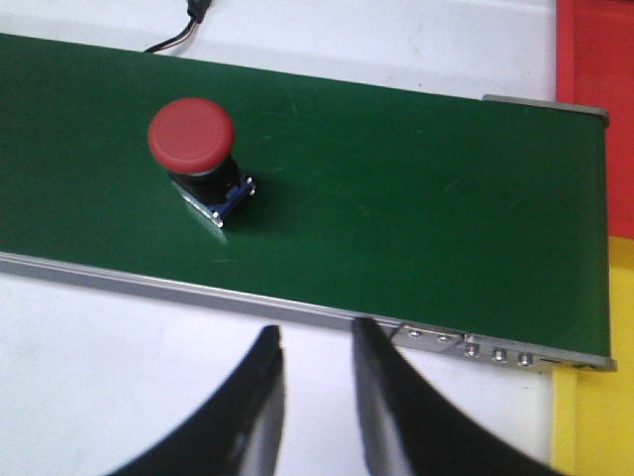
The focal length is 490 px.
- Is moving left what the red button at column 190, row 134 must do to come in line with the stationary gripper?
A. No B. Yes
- A.
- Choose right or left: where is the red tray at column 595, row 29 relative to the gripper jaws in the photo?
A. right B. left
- A.
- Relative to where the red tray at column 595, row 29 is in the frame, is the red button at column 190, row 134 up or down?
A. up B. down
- B.
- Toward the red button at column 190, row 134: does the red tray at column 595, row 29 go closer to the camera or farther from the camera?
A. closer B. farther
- A.
